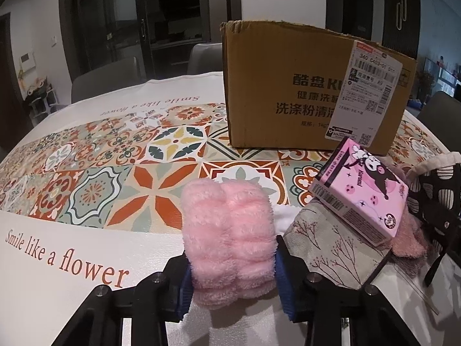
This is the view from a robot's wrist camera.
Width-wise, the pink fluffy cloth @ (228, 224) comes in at 1.9 inches.
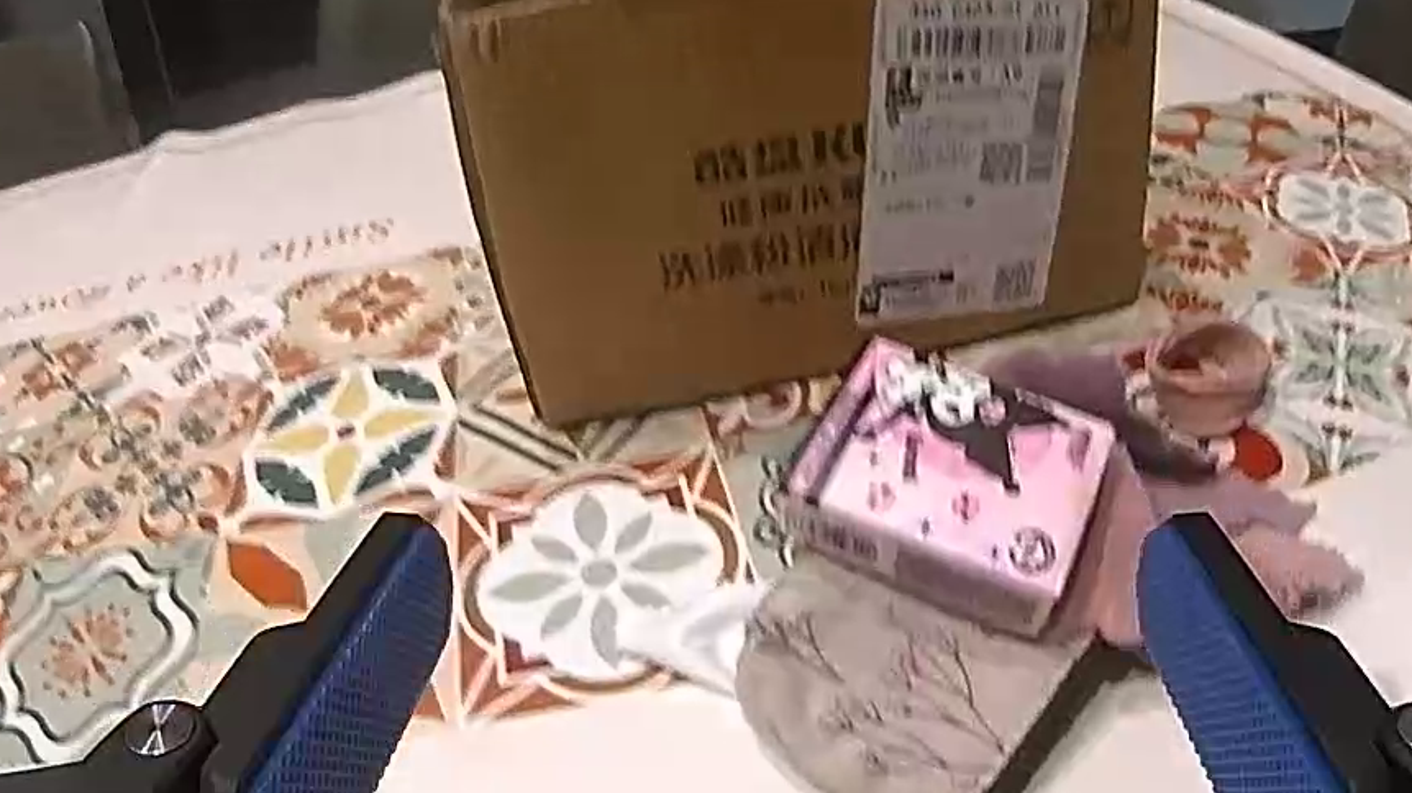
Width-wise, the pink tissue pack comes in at 2.7 inches.
